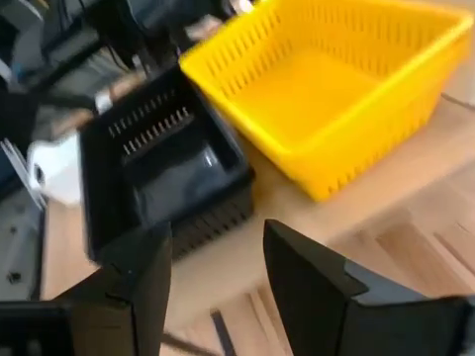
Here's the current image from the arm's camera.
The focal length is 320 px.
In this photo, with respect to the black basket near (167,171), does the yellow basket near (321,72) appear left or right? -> right
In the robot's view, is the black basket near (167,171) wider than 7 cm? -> yes
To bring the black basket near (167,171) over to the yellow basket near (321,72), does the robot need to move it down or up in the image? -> up
